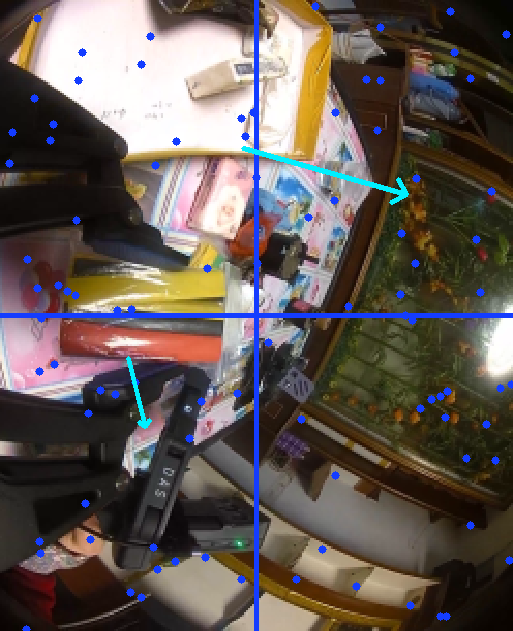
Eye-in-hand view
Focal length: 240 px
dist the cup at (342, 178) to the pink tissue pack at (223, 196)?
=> 25.6 cm
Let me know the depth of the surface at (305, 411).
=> 148.7 cm
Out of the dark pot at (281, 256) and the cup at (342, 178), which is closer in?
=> The dark pot
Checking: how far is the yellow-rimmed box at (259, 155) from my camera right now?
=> 20.6 cm
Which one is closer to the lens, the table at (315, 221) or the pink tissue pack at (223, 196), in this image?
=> The pink tissue pack
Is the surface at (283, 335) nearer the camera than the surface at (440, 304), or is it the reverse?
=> The surface at (283, 335)
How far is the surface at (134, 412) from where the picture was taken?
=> 7.6 cm
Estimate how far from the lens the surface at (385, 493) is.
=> 142.0 cm
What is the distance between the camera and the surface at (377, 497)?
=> 138.7 cm
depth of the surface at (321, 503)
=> 133.8 cm
